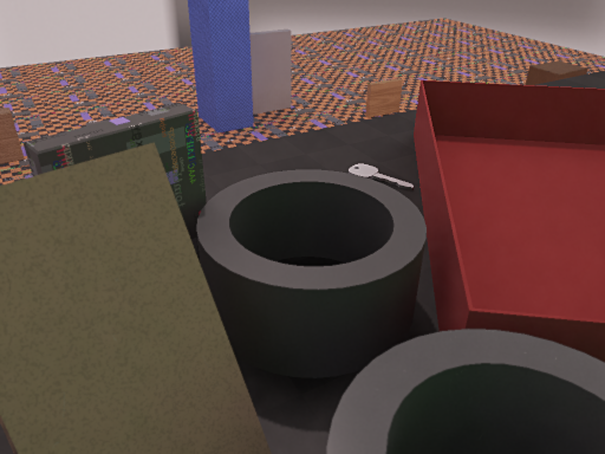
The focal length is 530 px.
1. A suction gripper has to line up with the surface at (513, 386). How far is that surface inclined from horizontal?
90 deg
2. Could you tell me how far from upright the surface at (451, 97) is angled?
0 deg
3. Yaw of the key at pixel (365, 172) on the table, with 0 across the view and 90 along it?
38 deg
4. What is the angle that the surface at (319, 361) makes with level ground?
90 deg
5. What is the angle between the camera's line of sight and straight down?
58 deg
